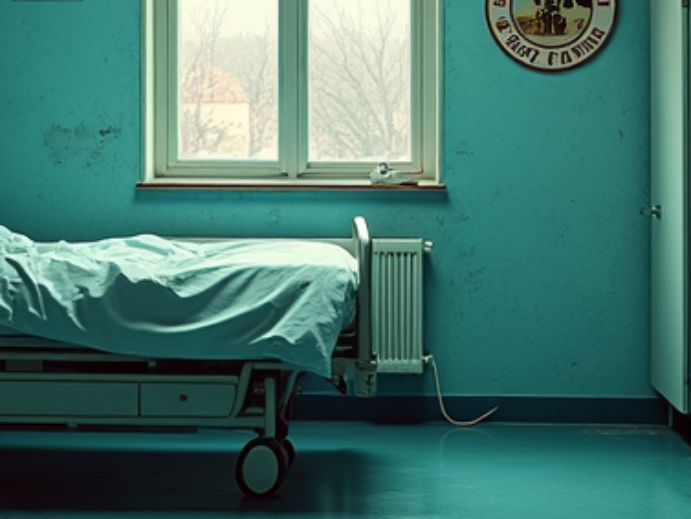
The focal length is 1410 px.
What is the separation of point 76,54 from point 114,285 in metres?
1.81

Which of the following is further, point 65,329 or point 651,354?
point 651,354

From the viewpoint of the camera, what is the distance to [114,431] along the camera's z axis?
572 centimetres

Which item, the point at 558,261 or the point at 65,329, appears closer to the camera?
the point at 65,329

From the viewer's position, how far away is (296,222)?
597cm

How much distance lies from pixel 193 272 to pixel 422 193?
1605 millimetres

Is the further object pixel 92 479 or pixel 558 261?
pixel 558 261

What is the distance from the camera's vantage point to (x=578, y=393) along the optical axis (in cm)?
595

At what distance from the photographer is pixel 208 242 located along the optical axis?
5.75 m

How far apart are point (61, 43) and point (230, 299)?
1.98m

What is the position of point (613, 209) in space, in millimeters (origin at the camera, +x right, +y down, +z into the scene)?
(1109, -207, 5878)

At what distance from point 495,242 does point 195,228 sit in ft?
4.17

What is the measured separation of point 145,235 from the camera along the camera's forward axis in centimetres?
553

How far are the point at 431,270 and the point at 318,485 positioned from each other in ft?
4.57

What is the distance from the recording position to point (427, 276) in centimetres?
595

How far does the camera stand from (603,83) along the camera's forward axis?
5839 mm

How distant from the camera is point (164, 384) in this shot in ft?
15.0

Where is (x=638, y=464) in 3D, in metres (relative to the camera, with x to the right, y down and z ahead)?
(1.06, 0.74, 5.18)

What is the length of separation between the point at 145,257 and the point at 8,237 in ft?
1.99

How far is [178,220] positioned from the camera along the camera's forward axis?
6.01m

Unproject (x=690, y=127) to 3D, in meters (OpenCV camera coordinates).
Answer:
(1.28, -0.49, 5.25)
